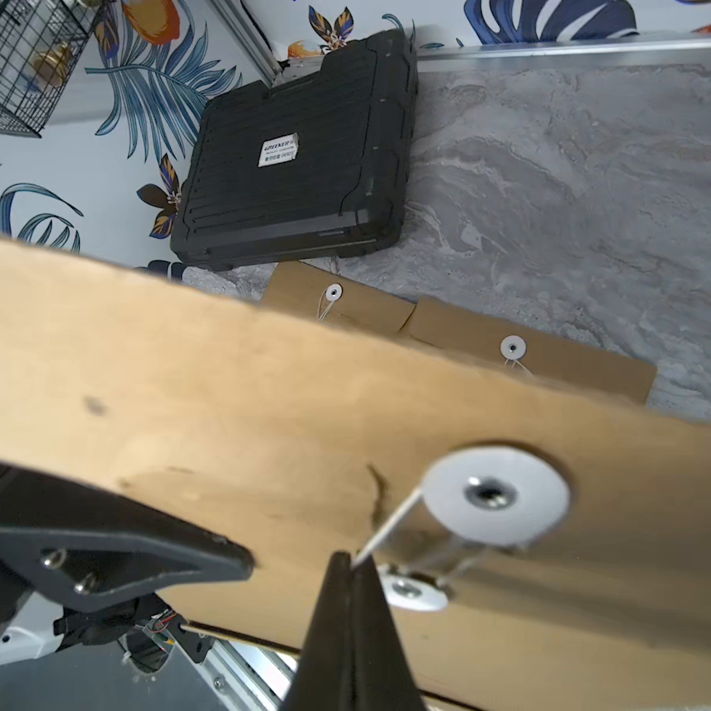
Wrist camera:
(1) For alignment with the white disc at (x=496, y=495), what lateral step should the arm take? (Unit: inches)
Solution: From here, 0.9 inches to the right.
